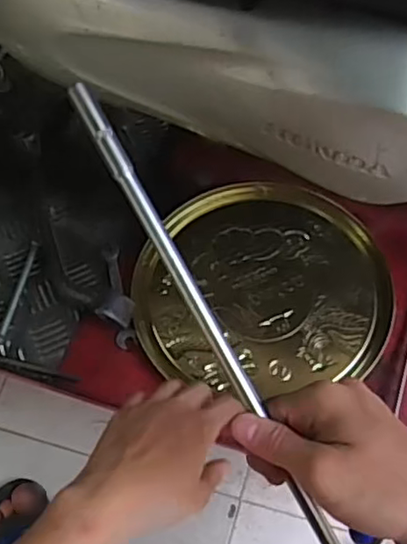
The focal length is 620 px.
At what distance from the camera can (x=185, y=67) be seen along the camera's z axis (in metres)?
0.41

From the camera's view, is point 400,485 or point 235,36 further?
point 235,36

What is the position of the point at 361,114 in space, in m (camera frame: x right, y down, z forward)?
(0.094, -0.092, 0.380)

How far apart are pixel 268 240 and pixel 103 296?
0.19 metres

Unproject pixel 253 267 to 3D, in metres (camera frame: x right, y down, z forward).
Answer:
(0.053, -0.004, 0.662)

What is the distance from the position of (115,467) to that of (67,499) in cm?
3.9

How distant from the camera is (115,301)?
0.62 m

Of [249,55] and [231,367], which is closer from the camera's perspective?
[231,367]

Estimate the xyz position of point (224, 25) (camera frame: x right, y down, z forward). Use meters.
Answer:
(0.013, -0.143, 0.382)

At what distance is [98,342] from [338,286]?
253 mm

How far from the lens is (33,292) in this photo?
2.169 feet

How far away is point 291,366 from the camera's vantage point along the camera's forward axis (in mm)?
608

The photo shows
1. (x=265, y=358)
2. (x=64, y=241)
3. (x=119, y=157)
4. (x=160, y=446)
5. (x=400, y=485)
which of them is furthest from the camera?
(x=64, y=241)

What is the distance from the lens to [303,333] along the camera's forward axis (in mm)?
621

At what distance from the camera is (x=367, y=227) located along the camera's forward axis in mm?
673

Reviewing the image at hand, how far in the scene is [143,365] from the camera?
24.60 inches

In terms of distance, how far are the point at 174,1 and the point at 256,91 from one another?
70mm

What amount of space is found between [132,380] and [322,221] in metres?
0.26

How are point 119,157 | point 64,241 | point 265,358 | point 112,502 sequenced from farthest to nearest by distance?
1. point 64,241
2. point 265,358
3. point 112,502
4. point 119,157

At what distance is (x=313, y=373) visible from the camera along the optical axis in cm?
60.0

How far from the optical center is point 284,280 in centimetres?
65.2

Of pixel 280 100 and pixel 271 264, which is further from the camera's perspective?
pixel 271 264

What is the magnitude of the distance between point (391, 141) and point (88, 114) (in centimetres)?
18.4
